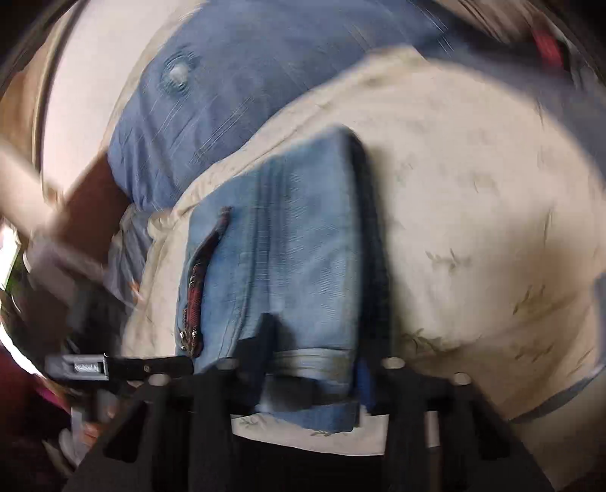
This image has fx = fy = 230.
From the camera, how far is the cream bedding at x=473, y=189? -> 0.107 m.
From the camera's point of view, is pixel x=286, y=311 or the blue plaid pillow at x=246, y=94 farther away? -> The blue plaid pillow at x=246, y=94.
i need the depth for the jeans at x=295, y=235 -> 0.136 m.
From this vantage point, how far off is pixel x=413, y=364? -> 0.097 m.
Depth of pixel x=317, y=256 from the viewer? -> 0.122 m.
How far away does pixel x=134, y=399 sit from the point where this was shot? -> 0.052 m.
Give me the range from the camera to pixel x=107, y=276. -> 0.581 m.
